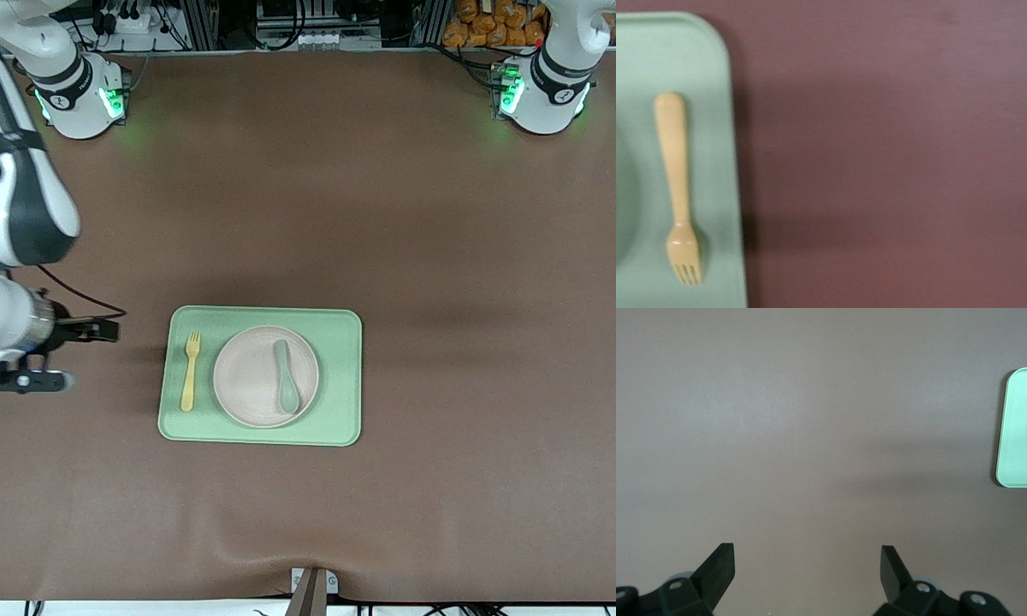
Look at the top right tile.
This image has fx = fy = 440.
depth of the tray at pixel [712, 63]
325 mm
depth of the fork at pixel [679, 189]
344 mm
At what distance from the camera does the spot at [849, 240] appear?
343 mm
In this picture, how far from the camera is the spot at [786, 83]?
324 mm
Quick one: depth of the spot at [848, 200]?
336 mm
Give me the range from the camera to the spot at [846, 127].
325 mm
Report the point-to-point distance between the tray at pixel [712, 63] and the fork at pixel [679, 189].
100 mm
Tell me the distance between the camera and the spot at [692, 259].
351 mm
